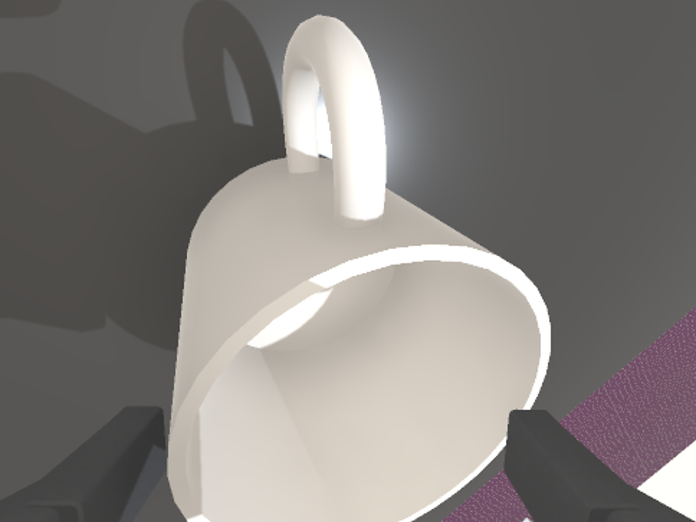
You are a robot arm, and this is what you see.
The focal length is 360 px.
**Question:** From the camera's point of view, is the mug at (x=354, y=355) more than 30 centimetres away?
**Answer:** no

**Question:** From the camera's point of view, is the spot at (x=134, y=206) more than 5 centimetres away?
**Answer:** yes

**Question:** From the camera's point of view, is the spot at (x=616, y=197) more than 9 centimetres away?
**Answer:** yes

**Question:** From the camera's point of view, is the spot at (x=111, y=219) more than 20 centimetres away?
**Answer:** no

